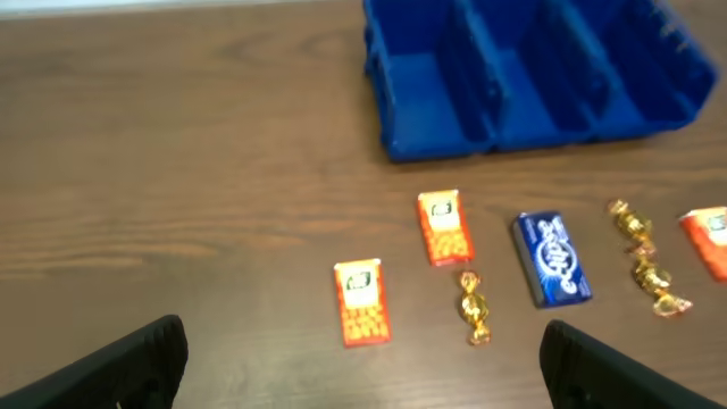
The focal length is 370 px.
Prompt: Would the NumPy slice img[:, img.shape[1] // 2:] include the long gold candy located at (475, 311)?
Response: Yes.

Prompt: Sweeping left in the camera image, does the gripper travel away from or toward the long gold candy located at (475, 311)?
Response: Away from.

